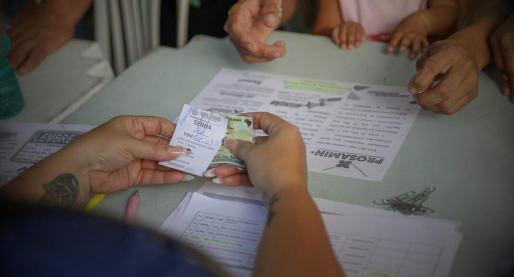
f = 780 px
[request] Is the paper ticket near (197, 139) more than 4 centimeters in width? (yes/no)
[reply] yes
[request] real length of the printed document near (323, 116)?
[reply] 27.5 centimeters
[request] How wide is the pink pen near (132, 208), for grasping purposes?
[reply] 1.2 centimeters
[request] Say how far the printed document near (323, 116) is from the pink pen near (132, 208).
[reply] 29.6 centimeters
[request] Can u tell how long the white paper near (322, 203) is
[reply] 30.6 centimeters
